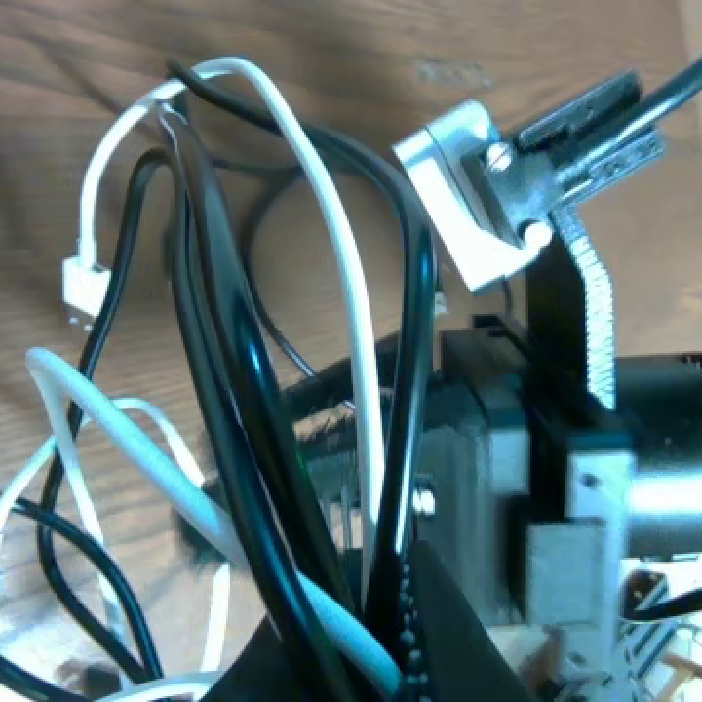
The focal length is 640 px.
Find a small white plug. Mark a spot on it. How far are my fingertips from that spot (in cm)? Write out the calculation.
Where the fingertips would meet: pixel (367, 576), depth ≈ 9.5 cm
Small white plug: pixel (84, 281), depth ≈ 24.8 cm
Ahead = object depth - fingertip depth = 24.8 - 9.5 = 15.3 cm
Right of the fingertips ≈ -11.2 cm
Down from the fingertips ≈ -6.1 cm
Distance = sqrt(ahead^2 + right^2 + down^2) = sqrt(15.3^2 + (-11.2)^2 + (-6.1)^2) = 19.9 cm
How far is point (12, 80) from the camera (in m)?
0.242
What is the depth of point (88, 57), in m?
0.263
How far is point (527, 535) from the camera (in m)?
0.134
